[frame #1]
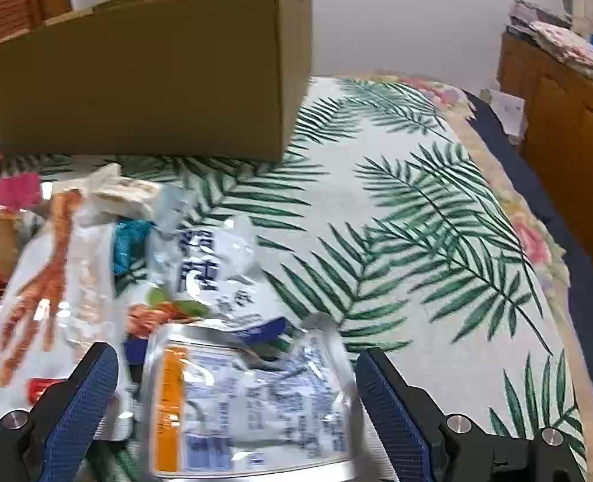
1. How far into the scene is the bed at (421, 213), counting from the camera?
~22.0 cm
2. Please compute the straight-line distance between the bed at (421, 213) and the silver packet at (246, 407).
~16.2 cm
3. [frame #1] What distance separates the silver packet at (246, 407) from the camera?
~11.2 cm
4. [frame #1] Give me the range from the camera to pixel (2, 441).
~4.9 cm
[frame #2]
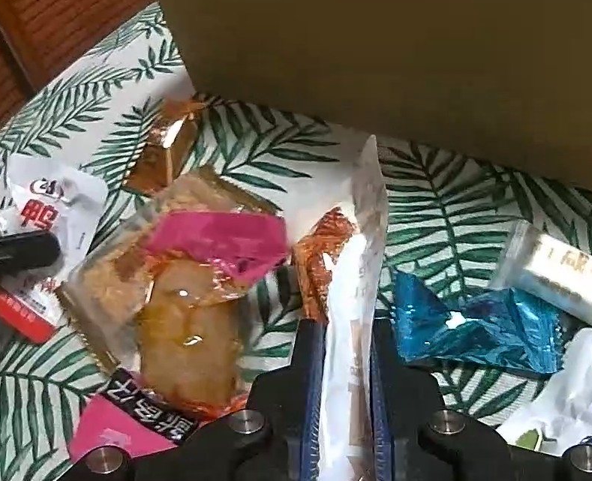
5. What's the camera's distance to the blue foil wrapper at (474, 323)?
~14.9 cm
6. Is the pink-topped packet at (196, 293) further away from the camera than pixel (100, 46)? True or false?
False
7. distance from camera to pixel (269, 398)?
~9.1 cm
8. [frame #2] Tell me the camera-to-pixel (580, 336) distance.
~13.8 cm
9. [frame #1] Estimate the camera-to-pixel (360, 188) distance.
~23.6 cm
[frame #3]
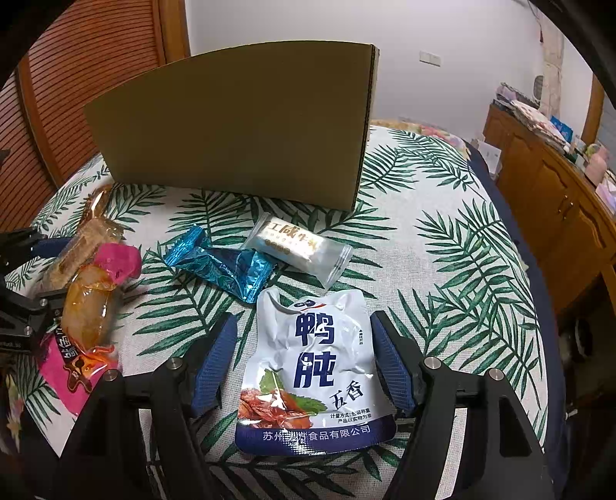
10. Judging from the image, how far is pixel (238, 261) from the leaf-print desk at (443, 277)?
~13.4 cm
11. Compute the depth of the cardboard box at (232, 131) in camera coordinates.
~14.7 cm
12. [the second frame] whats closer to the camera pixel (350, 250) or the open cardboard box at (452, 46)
Pixel (350, 250)
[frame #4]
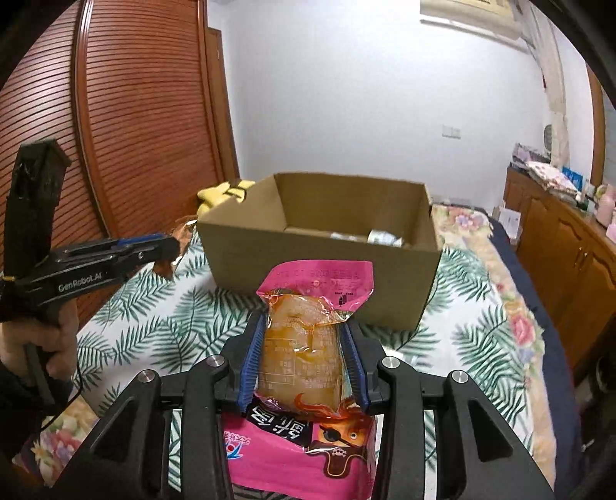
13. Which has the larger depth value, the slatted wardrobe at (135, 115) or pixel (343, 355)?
The slatted wardrobe at (135, 115)
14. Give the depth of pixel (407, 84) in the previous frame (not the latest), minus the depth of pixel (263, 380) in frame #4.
125.1 cm
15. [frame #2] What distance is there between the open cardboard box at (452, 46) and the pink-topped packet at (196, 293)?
~13.7 cm
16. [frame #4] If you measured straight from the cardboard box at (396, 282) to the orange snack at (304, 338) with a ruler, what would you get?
~16.6 cm
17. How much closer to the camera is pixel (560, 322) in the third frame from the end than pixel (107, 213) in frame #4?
46.7 cm
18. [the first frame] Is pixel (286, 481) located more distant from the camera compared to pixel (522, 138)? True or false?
False
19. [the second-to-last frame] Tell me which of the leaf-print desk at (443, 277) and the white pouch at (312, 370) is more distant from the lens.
The leaf-print desk
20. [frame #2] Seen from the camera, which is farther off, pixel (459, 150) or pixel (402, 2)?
Pixel (459, 150)
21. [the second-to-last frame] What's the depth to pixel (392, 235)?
~16.3 cm
